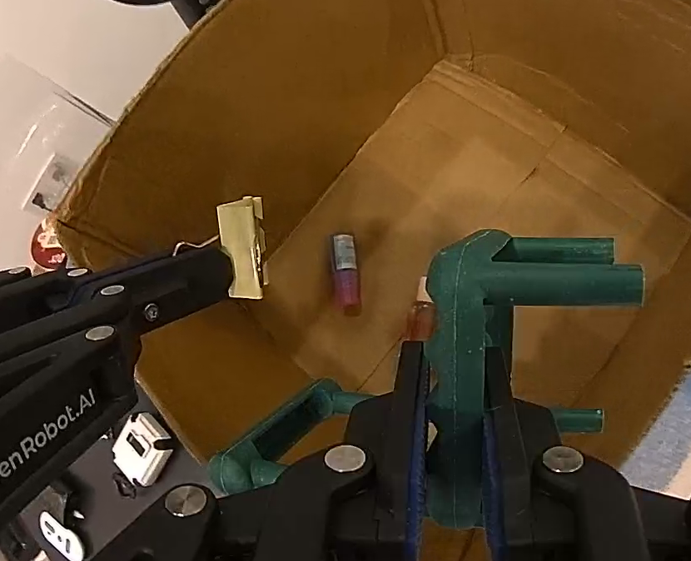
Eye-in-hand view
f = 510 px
Question: What's the distance to pixel (300, 503) from the camera position? Use mm. No need to be exact.
Answer: 73

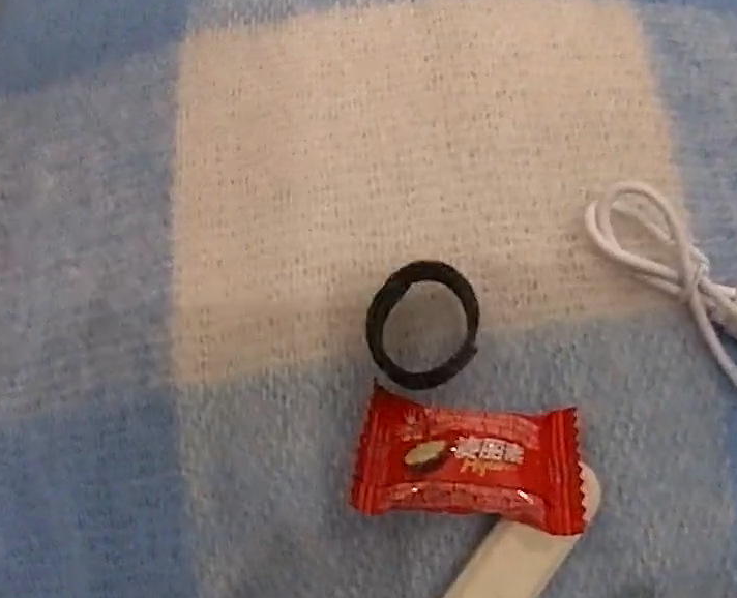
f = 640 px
Question: What's the distance to pixel (125, 353) from the camera position? Use mm. No need to be exact.
Answer: 145

